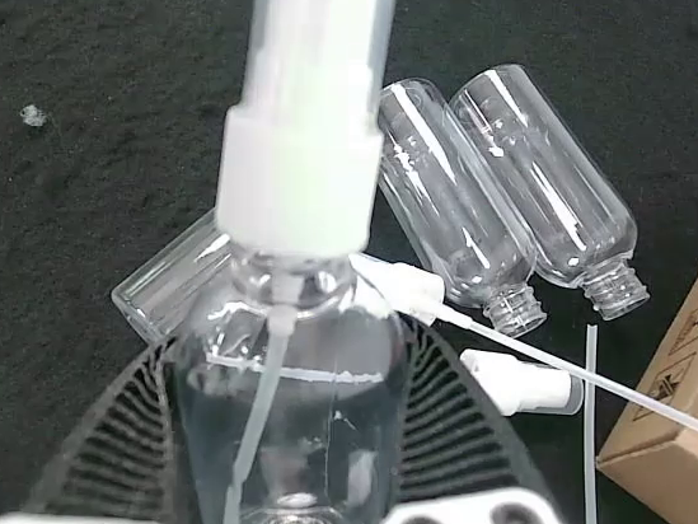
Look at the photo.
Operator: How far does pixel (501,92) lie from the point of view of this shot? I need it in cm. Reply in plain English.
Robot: Roughly 25.2 centimeters.
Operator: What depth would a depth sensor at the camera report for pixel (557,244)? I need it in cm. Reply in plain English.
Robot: 23.0 centimeters from the camera.
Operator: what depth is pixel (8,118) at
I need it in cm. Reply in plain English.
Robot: The camera is 27.0 centimeters from pixel (8,118).
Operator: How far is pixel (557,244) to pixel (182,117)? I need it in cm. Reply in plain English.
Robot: Somewhere around 18.1 centimeters.
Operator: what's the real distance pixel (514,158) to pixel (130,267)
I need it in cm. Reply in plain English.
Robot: They're about 16.4 centimeters apart.
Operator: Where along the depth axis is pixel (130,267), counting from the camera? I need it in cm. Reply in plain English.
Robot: That's 23.6 centimeters.
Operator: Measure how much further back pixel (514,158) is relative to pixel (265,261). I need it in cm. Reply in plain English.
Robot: My estimate is 14.4 centimeters.
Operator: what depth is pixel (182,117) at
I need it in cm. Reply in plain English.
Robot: 27.8 centimeters or so.
